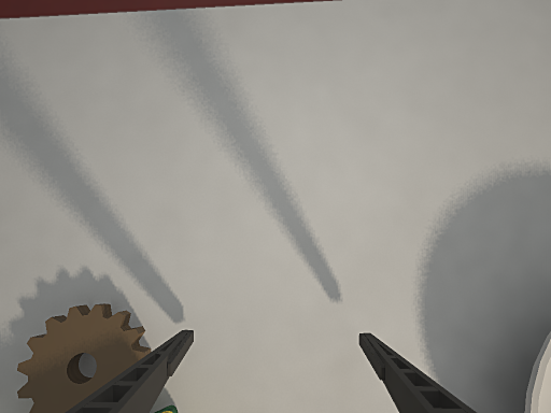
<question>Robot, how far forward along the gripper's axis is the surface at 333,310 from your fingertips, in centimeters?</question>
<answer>1.4</answer>
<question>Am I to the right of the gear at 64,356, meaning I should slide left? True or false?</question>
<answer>True.</answer>
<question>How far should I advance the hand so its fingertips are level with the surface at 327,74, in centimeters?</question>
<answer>4.6</answer>
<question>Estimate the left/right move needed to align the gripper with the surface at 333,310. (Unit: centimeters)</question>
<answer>right: 2.9</answer>
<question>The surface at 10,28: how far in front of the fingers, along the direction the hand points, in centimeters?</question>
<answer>3.6</answer>
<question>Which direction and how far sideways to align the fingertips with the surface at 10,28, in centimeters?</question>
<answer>left: 15.5</answer>
